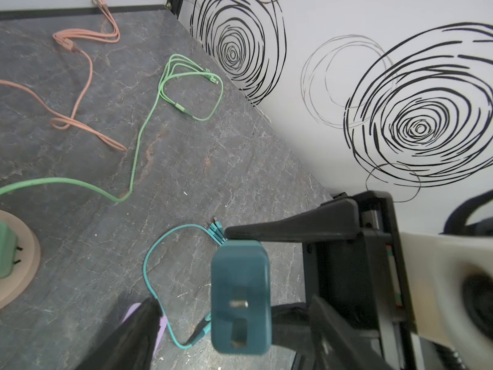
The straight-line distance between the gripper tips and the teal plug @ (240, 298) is 1 centimeter.
